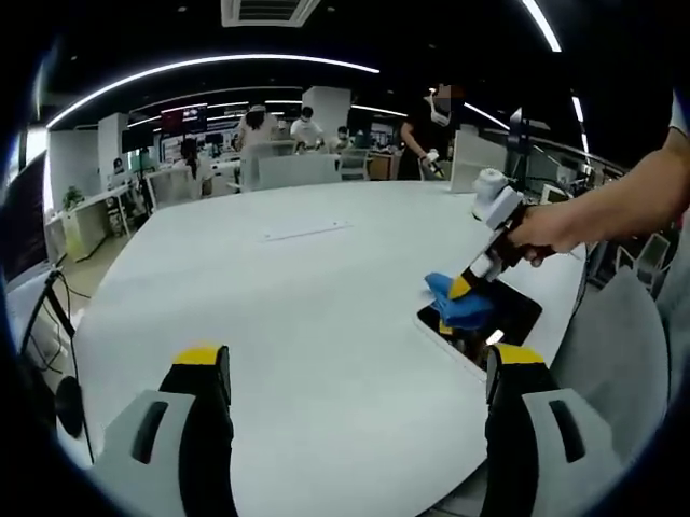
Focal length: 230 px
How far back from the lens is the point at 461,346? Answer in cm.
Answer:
Maybe 27.3 cm.
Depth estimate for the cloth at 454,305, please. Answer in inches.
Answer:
It's 12.5 in away.
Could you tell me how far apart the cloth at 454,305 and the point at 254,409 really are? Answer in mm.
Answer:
Looks like 305 mm.
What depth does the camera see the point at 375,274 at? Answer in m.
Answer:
Close to 0.447 m.
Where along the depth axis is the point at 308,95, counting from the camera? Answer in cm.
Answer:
Depth: 376.4 cm.
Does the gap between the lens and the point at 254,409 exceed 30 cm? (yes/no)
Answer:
No.
